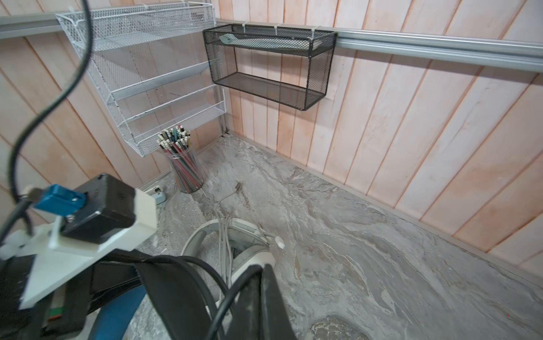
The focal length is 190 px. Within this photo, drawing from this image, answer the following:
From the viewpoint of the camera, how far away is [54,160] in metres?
0.50

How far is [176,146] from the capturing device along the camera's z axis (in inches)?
19.98

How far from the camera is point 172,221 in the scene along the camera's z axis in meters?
0.54

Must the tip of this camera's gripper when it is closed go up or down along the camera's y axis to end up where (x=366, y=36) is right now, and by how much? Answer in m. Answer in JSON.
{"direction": "up", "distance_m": 0.296}

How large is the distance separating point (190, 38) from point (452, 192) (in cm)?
85.4

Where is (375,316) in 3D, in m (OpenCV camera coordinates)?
(0.229, 0.272, 0.367)

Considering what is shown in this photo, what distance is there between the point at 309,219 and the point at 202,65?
52.5 centimetres

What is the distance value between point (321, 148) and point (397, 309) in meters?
0.41

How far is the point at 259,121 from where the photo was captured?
2.491ft

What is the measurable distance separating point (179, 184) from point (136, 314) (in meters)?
0.31

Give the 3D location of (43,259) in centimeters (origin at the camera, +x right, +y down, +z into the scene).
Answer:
(-13.5, 5.5, 11.9)

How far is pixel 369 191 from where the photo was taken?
0.59 m

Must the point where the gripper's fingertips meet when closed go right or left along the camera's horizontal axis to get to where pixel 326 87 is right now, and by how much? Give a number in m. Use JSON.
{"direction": "right", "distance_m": 0.171}

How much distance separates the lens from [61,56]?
0.44m

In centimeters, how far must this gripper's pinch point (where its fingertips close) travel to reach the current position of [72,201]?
11.2

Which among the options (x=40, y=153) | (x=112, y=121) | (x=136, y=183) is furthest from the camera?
(x=136, y=183)

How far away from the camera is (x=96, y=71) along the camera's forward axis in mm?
470

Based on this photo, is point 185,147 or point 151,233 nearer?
point 151,233

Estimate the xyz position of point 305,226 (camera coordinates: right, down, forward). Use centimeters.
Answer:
(12.7, 15.2, 50.8)

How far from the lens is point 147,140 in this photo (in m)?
0.52

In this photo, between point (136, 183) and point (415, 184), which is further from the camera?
point (136, 183)

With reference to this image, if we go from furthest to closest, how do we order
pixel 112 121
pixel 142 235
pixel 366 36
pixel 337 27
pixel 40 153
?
pixel 112 121
pixel 40 153
pixel 337 27
pixel 366 36
pixel 142 235

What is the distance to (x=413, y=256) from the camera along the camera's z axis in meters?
0.44

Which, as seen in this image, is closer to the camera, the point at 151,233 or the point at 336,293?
the point at 151,233

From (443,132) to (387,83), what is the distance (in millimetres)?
152

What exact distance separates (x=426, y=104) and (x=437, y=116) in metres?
0.03

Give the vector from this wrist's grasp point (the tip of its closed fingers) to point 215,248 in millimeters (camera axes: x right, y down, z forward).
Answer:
(-106, 143, 384)
